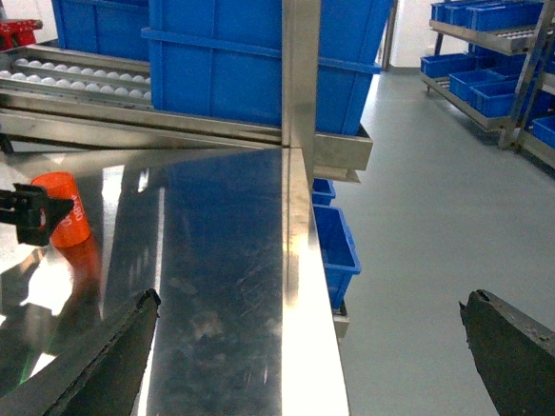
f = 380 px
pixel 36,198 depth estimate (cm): 35.8
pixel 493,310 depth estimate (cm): 8.6
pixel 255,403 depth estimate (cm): 28.8
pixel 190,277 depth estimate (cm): 41.6
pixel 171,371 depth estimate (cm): 31.0
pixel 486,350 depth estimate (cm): 8.9
